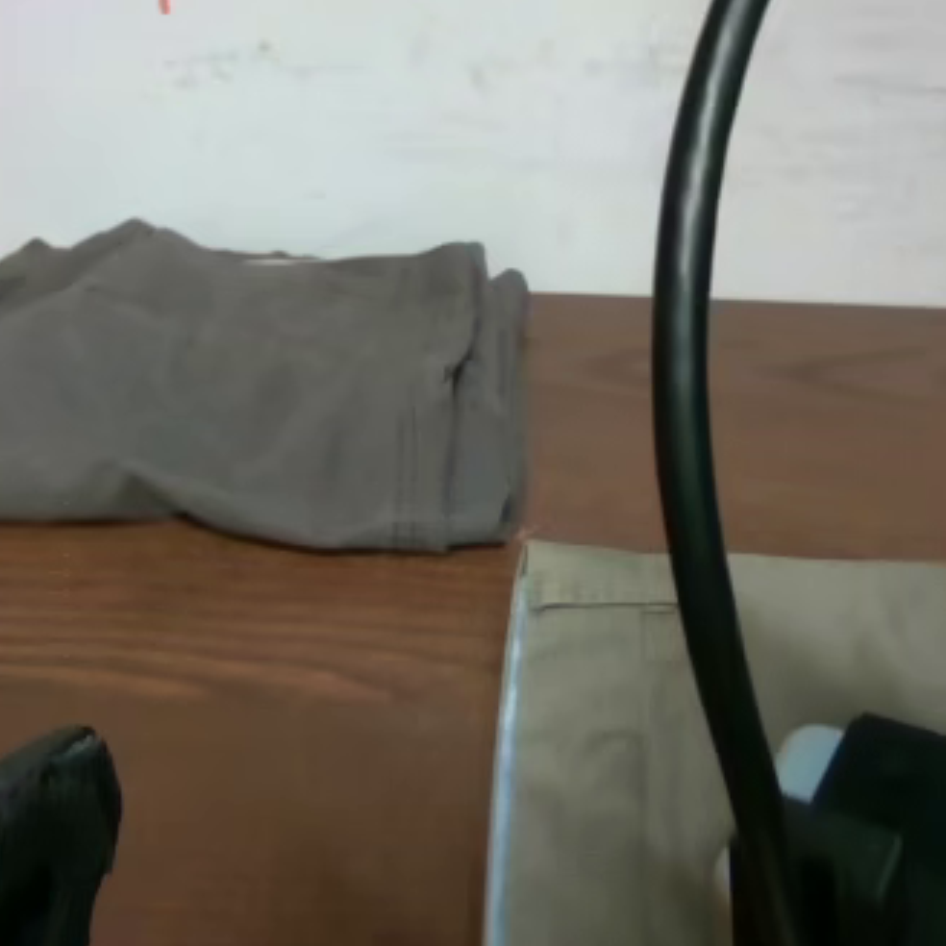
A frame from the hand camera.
<question>how far till the fingertips are even with the beige garment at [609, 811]</question>
<answer>13.5 centimeters.</answer>
<question>Left or right: where is the beige garment relative to the jaws?</question>
<answer>Right.</answer>
<question>Using the camera on the wrist, should the hand be nudged up or down to point right at the beige garment?</question>
<answer>Down.</answer>
